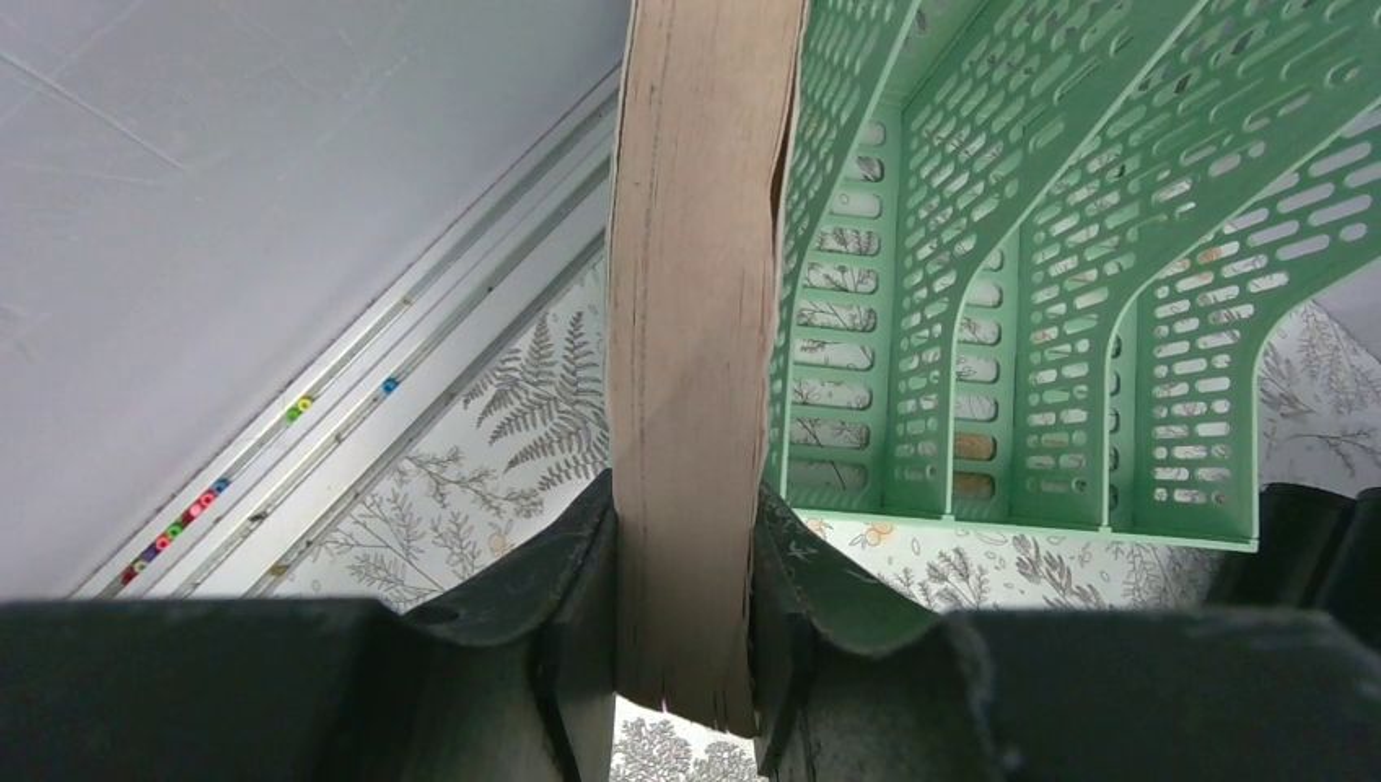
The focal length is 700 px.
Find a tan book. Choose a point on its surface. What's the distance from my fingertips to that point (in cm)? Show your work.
Where the fingertips would meet: pixel (683, 487), depth ~ 14.9 cm
Tan book: pixel (712, 48), depth ~ 9.7 cm
Forward = object depth - fingertip depth = 9.7 - 14.9 = -5.2 cm
Right of the fingertips ~ 0.5 cm
Down from the fingertips ~ -6.7 cm
Straight-line distance = sqrt(forward**2 + right**2 + down**2) = sqrt((-5.2)**2 + 0.5**2 + (-6.7)**2) = 8.5 cm
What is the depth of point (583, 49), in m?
0.413
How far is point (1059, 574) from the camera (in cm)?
42.5
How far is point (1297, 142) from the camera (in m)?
0.271
